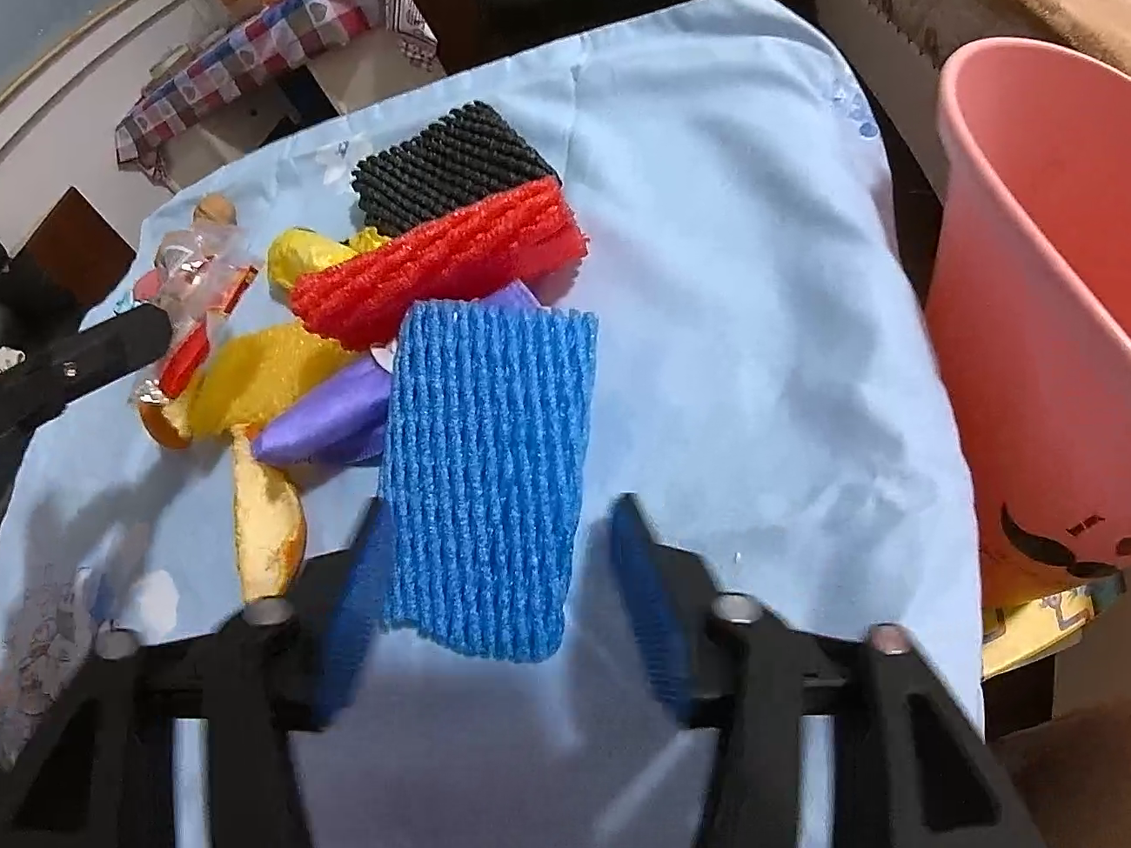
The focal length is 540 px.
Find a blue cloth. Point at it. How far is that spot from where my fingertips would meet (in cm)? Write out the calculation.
Where the fingertips would meet: at (510, 522), depth ~ 12.9 cm
Blue cloth: at (491, 390), depth ~ 13.6 cm
Forward = object depth - fingertip depth = 13.6 - 12.9 = 0.7 cm
Right of the fingertips ~ -0.5 cm
Down from the fingertips ~ -3.2 cm
Straight-line distance = sqrt(forward**2 + right**2 + down**2) = sqrt(0.7**2 + (-0.5)**2 + (-3.2)**2) = 3.3 cm
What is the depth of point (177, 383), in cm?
15.9
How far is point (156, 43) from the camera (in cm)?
153.8
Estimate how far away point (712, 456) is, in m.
0.129
